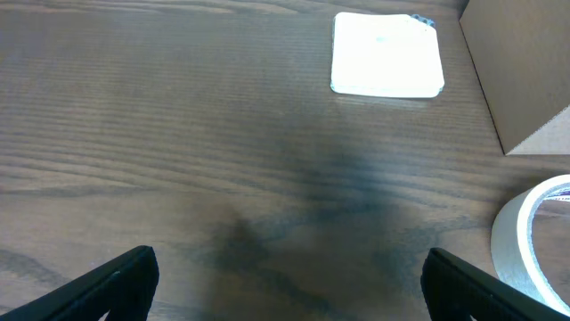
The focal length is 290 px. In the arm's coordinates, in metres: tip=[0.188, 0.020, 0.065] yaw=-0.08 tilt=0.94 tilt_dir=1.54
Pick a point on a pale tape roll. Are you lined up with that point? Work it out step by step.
Pale tape roll: pixel (515, 262)
Spot straight below the gripper: (293, 284)
Gap right in the image ≈ 0.113 m
Gap up in the image ≈ 0.009 m
Image right, in the arm's axes = (cos(yaw), sin(yaw)) = (cos(-0.08), sin(-0.08)) = (0.997, -0.080)
Image up, in the arm's axes = (-sin(yaw), cos(yaw)) = (0.080, 0.997)
Move = gap right * image right + gap up * image up = 0.113 * (0.997, -0.080) + 0.009 * (0.080, 0.997) = (0.113, 0.000) m
Target = tip + move = (0.188, 0.020) + (0.113, 0.000) = (0.301, 0.020) m
Distance to move = sqrt(0.113^2 + 0.000^2) = 0.113 m
Lined up (within 0.02 m)? 0.113 >= 0.02, so no
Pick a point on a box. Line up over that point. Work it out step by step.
Box: pixel (515, 30)
Spot straight below the gripper: (293, 284)
Gap right in the image ≈ 0.143 m
Gap up in the image ≈ 0.145 m
Image right, in the arm's axes = (cos(yaw), sin(yaw)) = (cos(-0.08), sin(-0.08)) = (0.997, -0.080)
Image up, in the arm's axes = (-sin(yaw), cos(yaw)) = (0.080, 0.997)
Move = gap right * image right + gap up * image up = 0.143 * (0.997, -0.080) + 0.145 * (0.080, 0.997) = (0.154, 0.133) m
Target = tip + move = (0.188, 0.020) + (0.154, 0.133) = (0.342, 0.153) m
Distance to move = sqrt(0.154^2 + 0.133^2) = 0.203 m
Lined up before the move (within 0.02 m)? 0.203 >= 0.02, so no
